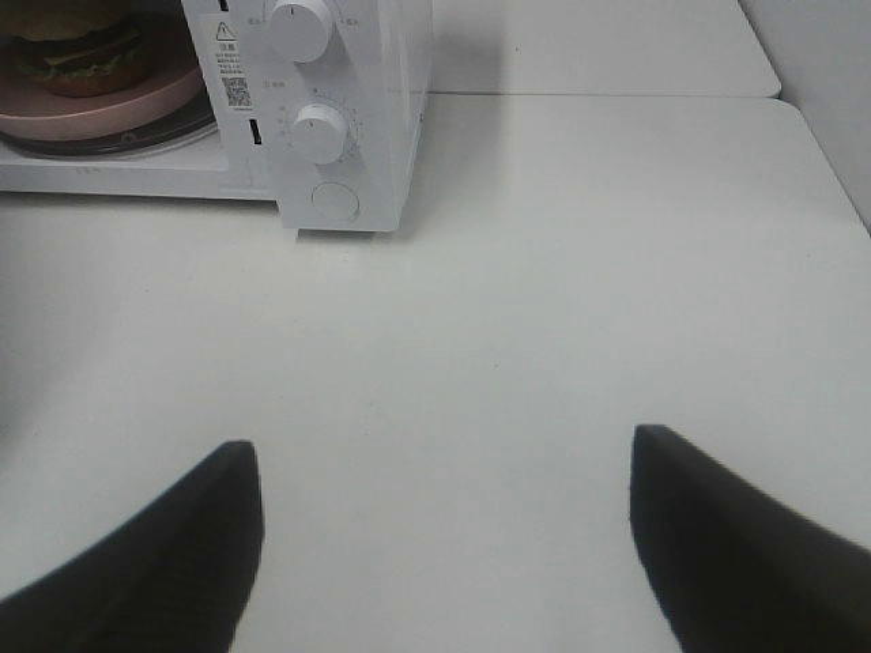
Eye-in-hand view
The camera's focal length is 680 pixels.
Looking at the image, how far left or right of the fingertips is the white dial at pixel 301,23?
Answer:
7.1 centimetres left
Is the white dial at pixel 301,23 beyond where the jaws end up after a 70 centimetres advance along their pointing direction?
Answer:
No
